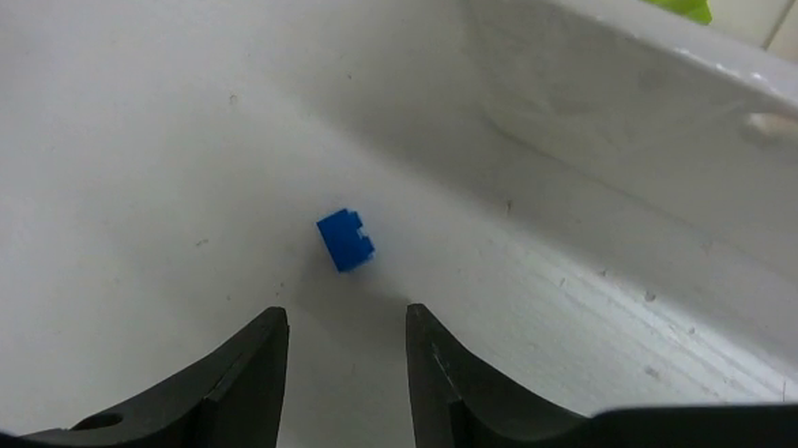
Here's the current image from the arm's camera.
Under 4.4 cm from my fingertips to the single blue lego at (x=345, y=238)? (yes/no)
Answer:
yes
